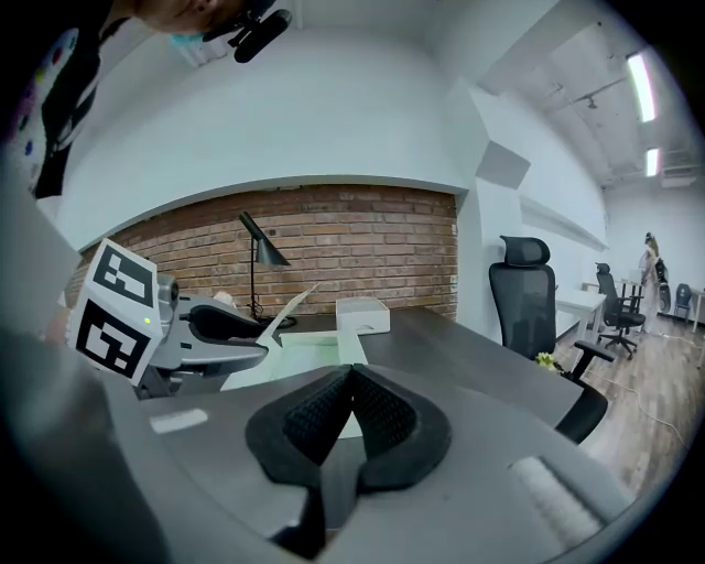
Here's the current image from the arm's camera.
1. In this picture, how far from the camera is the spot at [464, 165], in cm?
73.2 centimetres
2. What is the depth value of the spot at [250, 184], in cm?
66.5 centimetres
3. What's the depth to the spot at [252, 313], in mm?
695 millimetres
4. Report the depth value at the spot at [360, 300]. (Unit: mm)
807 millimetres
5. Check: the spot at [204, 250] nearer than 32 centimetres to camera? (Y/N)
N
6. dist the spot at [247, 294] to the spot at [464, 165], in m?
1.433 metres
